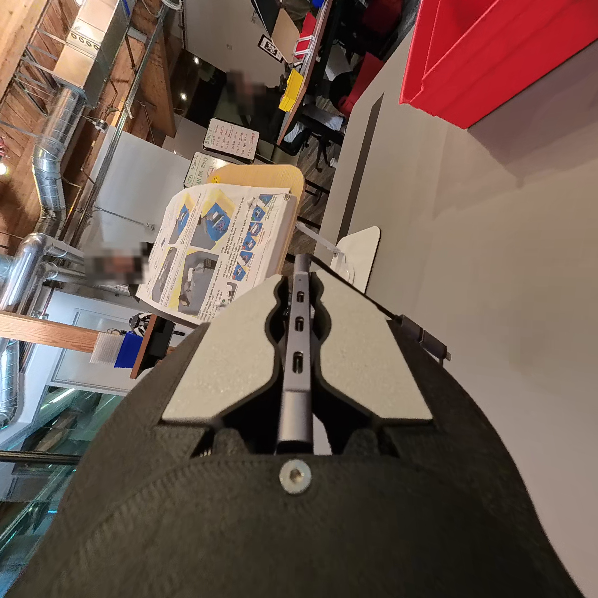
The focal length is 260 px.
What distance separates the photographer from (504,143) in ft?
0.952

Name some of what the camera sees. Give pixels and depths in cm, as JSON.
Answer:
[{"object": "grey hub", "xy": [298, 335], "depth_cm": 8.7}]

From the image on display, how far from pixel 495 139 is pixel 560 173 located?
104 millimetres

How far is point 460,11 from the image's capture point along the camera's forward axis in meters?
0.358

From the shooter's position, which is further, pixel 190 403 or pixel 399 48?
pixel 399 48

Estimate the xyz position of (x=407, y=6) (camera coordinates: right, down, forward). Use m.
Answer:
(1.027, -2.780, 2.432)

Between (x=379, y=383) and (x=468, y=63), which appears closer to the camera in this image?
(x=379, y=383)

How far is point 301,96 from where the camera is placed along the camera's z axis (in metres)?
2.027

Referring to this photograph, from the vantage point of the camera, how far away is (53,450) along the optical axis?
152.47 inches

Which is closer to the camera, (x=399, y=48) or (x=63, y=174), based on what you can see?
(x=399, y=48)

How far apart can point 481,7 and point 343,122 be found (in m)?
2.685

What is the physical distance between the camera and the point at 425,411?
64 mm

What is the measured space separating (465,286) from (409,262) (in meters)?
0.104

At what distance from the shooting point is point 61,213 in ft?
9.650

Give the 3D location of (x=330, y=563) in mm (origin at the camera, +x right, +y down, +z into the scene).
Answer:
(5, 40, 40)

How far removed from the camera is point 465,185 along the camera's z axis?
32.5 cm

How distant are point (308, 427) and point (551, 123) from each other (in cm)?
36.7

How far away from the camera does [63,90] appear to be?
2.588 metres
